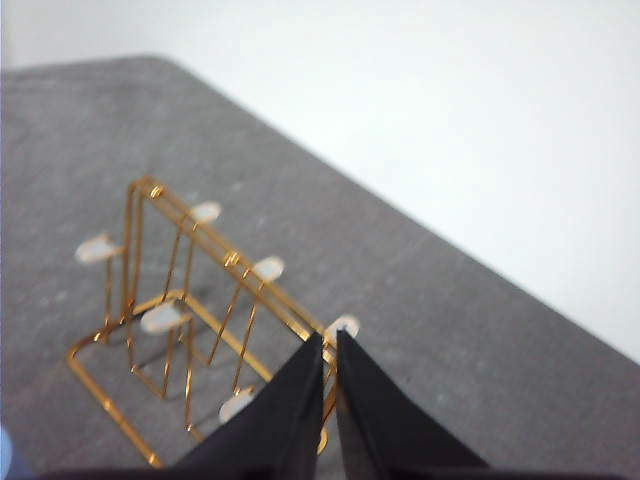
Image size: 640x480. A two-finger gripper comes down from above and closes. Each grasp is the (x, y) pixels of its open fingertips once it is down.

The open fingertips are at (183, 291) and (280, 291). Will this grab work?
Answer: Yes

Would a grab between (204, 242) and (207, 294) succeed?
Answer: No

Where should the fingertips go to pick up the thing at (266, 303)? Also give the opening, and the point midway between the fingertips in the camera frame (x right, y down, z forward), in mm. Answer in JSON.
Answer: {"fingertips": [[180, 276], [219, 249]], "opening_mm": 44, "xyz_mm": [-100, 19, 354]}

